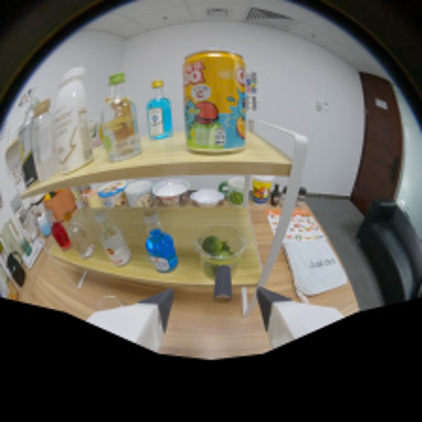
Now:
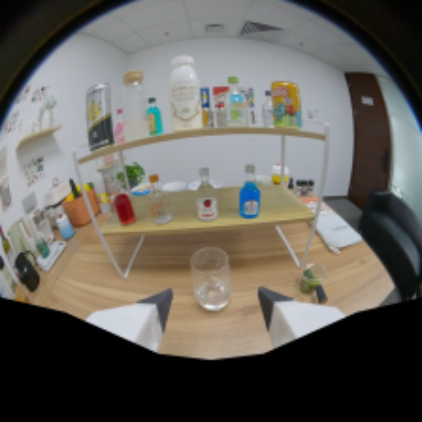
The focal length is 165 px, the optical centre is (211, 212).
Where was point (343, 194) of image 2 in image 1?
[346, 195]
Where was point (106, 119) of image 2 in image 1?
[29, 157]
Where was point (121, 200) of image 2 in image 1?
[54, 230]
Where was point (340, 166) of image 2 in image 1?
[345, 166]
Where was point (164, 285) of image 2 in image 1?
[105, 304]
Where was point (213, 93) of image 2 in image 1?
hidden
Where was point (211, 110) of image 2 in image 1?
hidden
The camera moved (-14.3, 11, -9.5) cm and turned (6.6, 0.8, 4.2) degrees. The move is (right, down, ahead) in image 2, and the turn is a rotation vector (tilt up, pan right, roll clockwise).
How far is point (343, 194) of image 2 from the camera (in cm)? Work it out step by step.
In image 1: (346, 195)
Lens distortion: too large to triangulate
Depth: about 227.9 cm
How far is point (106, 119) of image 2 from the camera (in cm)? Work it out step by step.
In image 1: (29, 157)
Lens distortion: too large to triangulate
Depth: about 21.9 cm
